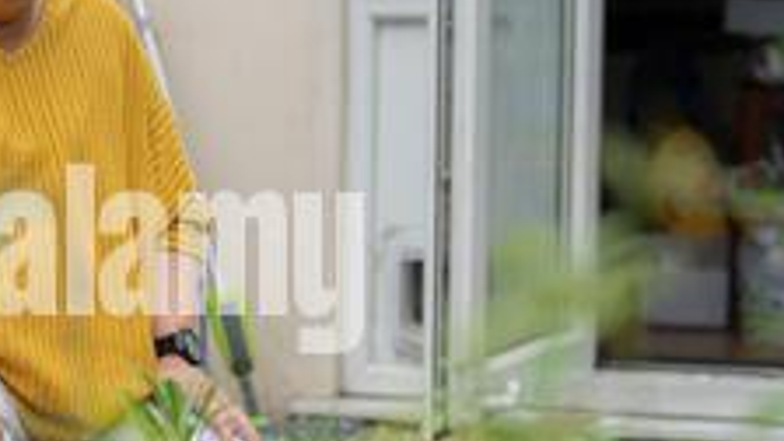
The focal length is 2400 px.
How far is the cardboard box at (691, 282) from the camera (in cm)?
594.1
